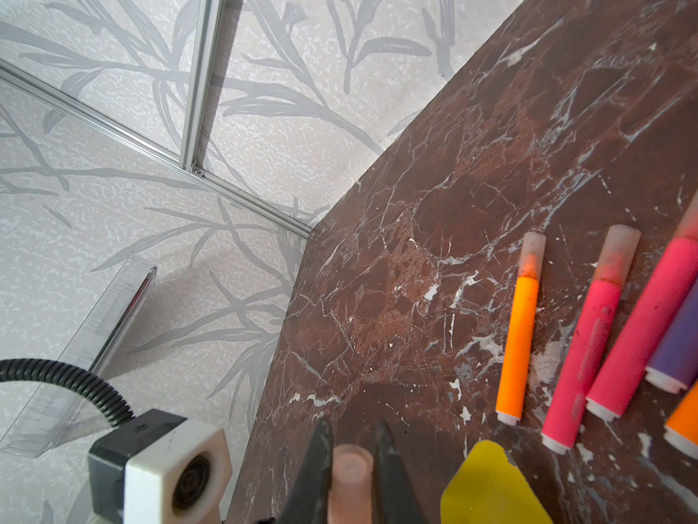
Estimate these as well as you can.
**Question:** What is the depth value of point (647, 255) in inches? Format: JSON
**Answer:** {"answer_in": 7.0}

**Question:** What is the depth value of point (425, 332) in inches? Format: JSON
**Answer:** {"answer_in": 12.4}

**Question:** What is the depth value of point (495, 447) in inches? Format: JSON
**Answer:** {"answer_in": 7.2}

